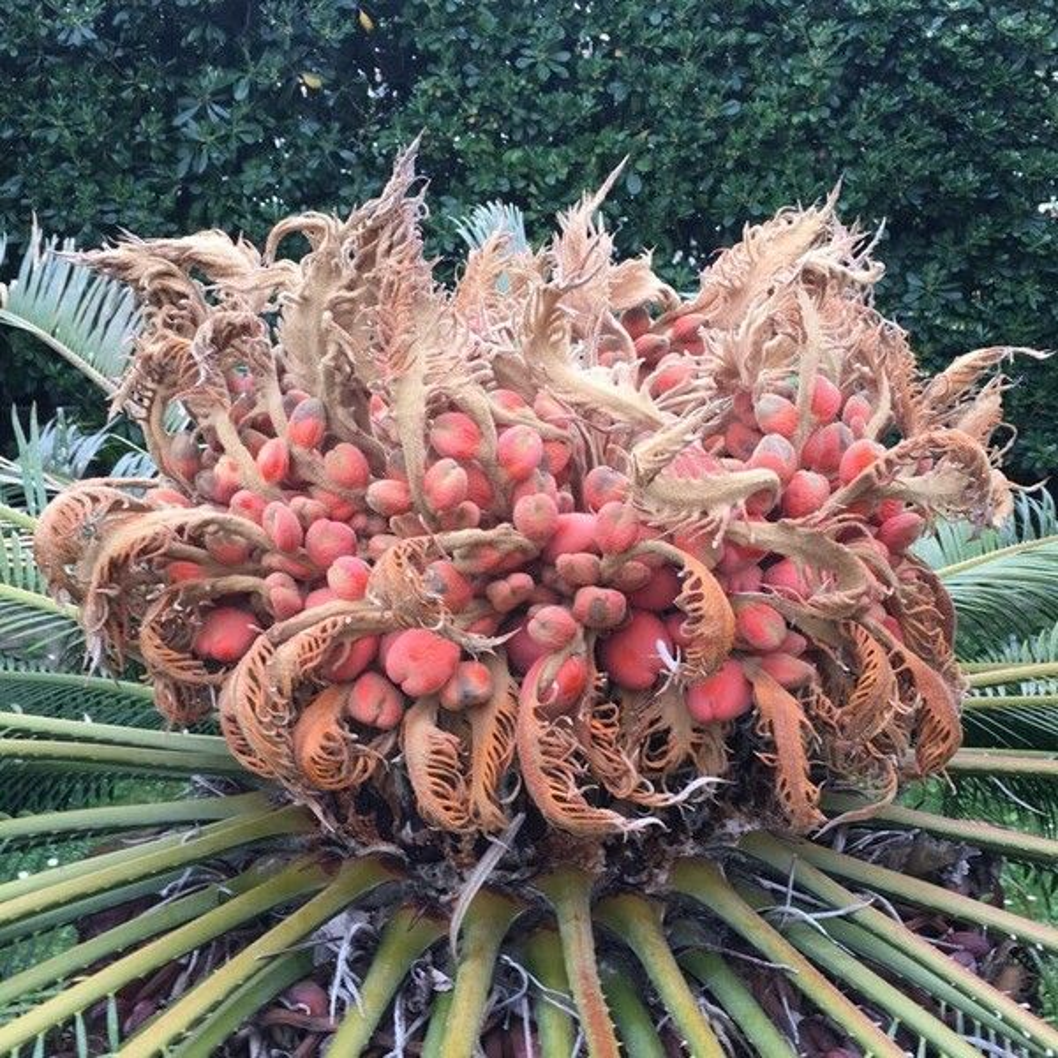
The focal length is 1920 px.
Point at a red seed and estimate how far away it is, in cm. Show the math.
Position in the image: (637, 651)
Edge pixels: (618, 685), (655, 614)
Size in the image = sqrt((655 - 618)^2 + (685 - 614)^2) = 80 px
True size: about 3.5 cm
Depth = focal length * true size / size in the image = 1920 * 3.5 / 80 = 84.0 cm
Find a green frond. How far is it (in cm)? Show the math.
Position in the image: (494, 224)
Edge pixels: (457, 223), (524, 228)
Size in the image = sqrt((524 - 457)^2 + (228 - 223)^2) = 67 px
True size: about 5.4 cm
Depth = focal length * true size / size in the image = 1920 * 5.4 / 67 = 154.7 cm
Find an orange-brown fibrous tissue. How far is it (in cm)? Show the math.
Position in the image: (536, 519)
Edge pixels: (57, 498), (995, 519)
Size in the image = sqrt((995 - 57)^2 + (519 - 498)^2) = 938 px
True size: about 41.6 cm
Depth = focal length * true size / size in the image = 1920 * 41.6 / 938 = 85.2 cm
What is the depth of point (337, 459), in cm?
85.1
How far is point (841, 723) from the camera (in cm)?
87.0
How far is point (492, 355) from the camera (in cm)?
86.6
